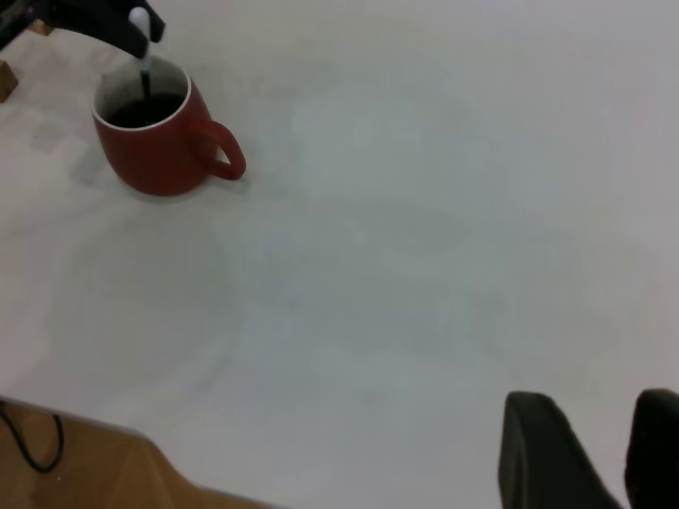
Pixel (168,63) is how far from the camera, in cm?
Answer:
53.1 cm
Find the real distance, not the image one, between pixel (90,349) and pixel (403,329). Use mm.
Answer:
242 mm
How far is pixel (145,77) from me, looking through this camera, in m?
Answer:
0.539 m
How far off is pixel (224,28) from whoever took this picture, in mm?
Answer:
678 mm
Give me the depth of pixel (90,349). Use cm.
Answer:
49.9 cm
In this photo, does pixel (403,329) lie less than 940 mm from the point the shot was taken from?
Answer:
Yep
